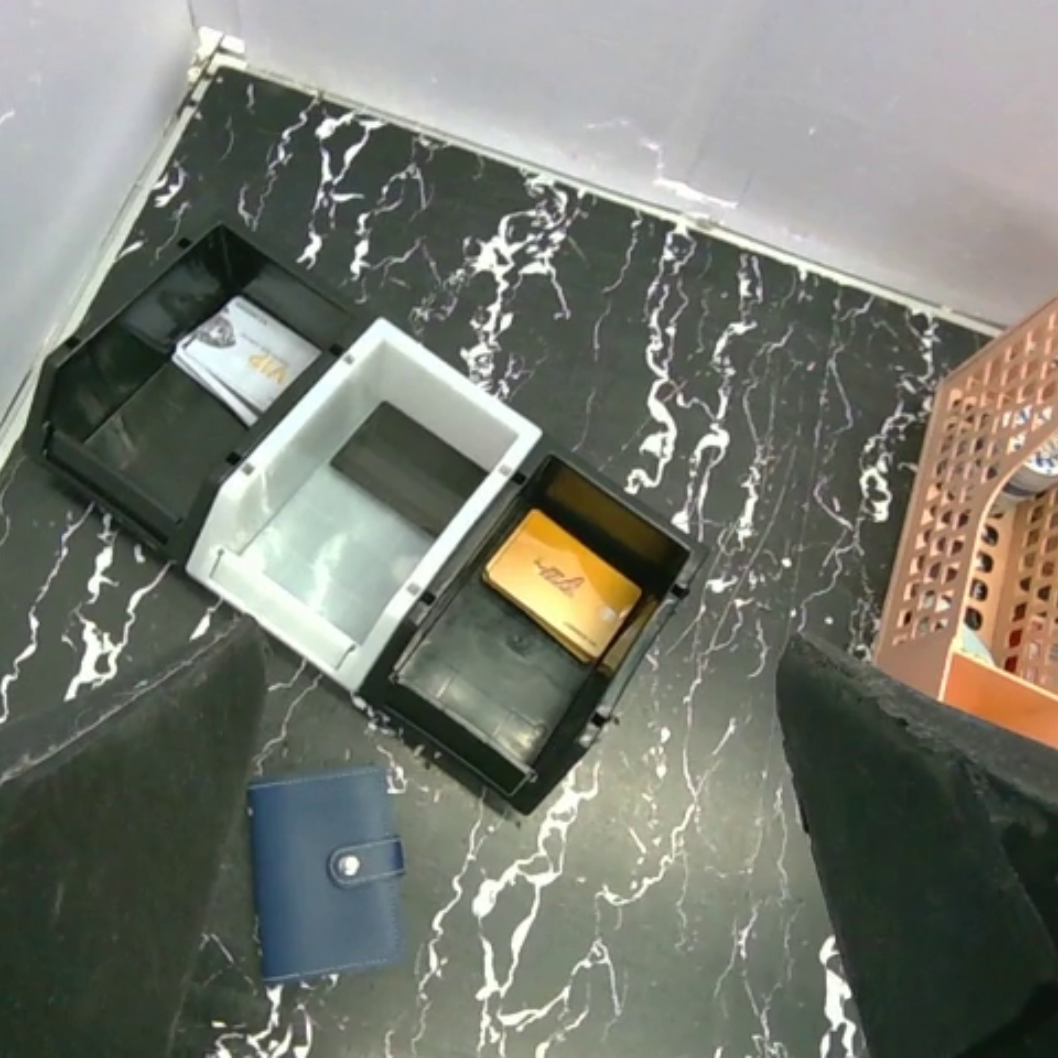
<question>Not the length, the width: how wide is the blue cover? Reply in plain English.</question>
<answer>In reality, the blue cover is 0.081m wide.</answer>
